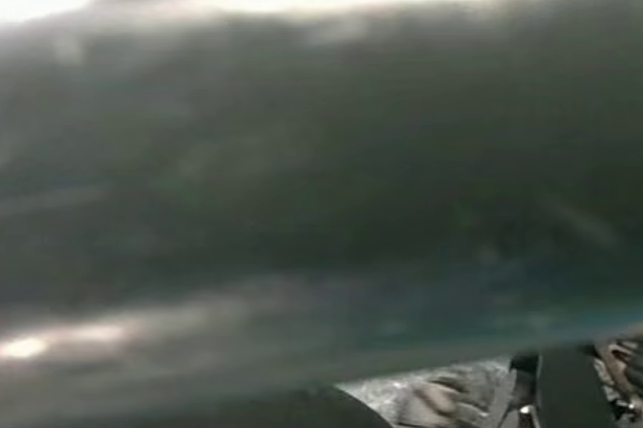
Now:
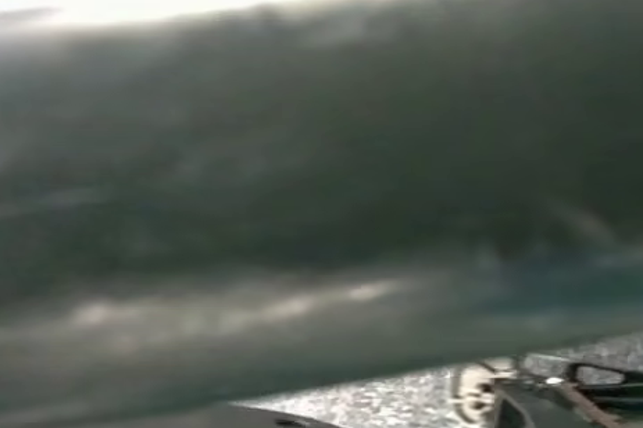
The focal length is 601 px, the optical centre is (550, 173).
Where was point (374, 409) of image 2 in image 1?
hidden
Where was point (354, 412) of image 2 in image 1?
hidden
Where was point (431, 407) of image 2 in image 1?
hidden
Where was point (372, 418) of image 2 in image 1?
hidden
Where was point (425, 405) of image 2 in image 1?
hidden
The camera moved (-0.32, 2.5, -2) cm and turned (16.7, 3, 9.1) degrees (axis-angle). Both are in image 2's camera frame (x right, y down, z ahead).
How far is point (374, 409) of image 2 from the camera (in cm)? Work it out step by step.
In image 1: hidden, so can't triangulate
Depth by eye: about 23.1 cm
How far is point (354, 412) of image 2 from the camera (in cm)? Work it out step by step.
In image 1: hidden, so can't triangulate
Depth by eye: about 23.1 cm
